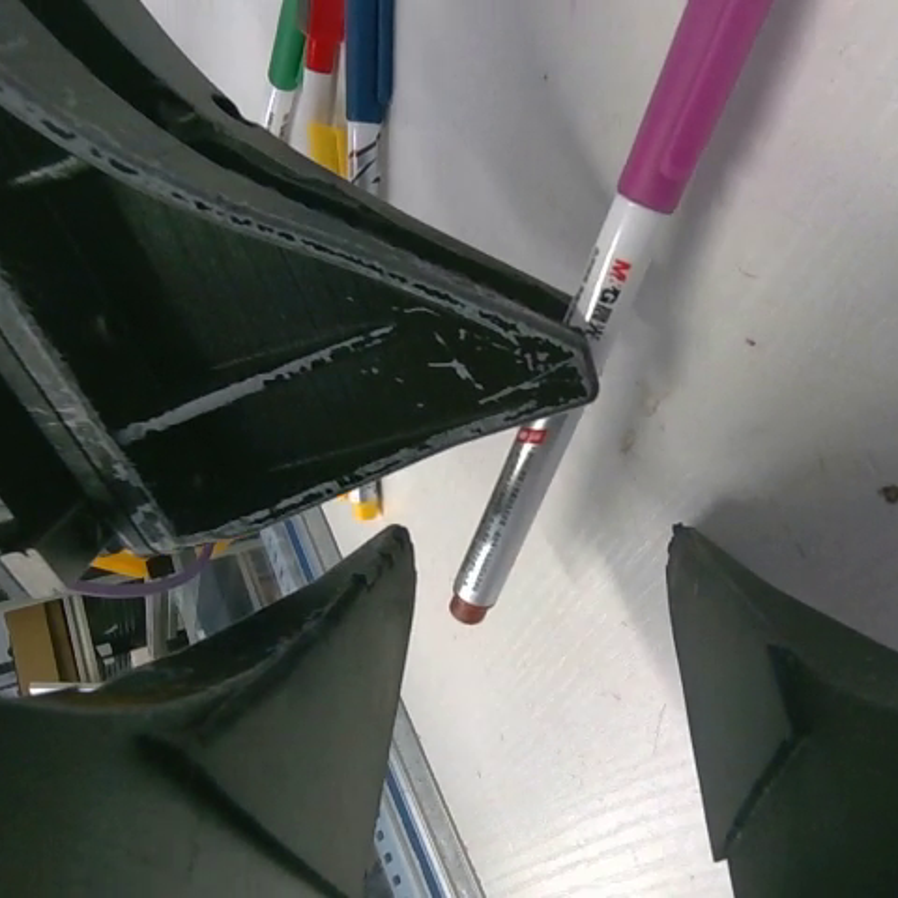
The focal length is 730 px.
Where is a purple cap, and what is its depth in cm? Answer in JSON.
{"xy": [719, 28], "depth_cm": 10.5}
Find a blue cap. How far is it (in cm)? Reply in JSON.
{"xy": [373, 55], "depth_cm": 20.9}
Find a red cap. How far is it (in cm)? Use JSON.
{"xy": [324, 32], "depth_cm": 22.9}
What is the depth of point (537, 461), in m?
0.15
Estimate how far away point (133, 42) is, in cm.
12.0
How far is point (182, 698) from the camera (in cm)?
6.2
